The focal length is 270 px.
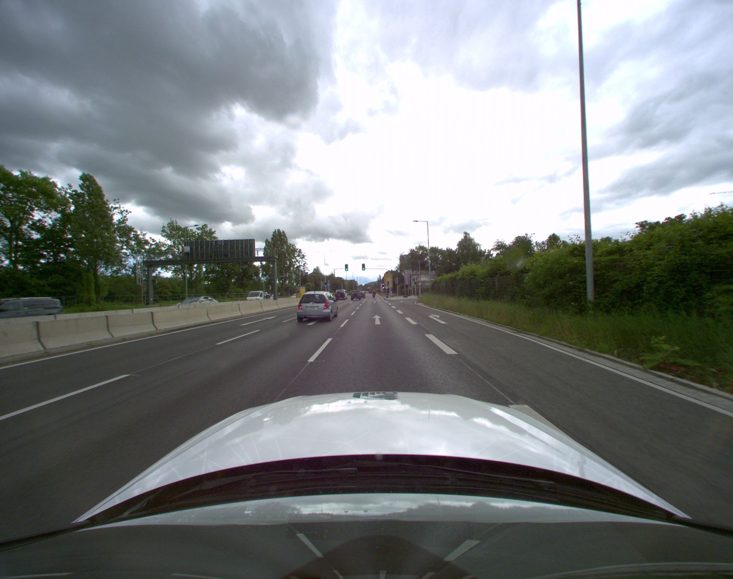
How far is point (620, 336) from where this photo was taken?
6.89 meters

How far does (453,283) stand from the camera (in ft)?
90.0

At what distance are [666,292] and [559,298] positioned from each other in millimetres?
3067

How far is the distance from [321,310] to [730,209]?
44.3 ft

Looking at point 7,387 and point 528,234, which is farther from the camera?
point 528,234

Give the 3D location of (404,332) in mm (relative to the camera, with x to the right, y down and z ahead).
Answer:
(1209, 1613, 10017)

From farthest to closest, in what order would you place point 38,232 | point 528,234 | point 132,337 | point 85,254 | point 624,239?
point 528,234
point 38,232
point 85,254
point 624,239
point 132,337

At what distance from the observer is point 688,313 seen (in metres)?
6.31

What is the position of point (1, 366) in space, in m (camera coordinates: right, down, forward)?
(-7.87, 1.64, 5.83)

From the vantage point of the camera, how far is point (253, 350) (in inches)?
280

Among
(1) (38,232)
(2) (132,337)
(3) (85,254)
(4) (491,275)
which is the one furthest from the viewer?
(1) (38,232)

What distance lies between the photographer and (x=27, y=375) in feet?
17.1

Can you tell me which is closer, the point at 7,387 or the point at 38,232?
the point at 7,387

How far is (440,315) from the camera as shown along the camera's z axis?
16.8 meters

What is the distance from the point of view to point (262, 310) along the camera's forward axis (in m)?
21.0

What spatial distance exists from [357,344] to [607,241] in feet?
34.3

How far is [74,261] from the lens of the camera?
1038 inches

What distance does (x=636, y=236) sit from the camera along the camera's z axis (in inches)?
347

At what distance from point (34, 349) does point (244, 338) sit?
4.78 meters

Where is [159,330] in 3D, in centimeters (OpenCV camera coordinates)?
(-832, 165, 1074)

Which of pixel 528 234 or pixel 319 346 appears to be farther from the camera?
pixel 528 234

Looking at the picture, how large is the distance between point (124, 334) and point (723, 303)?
16187 mm

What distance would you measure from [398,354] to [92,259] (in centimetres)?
3465
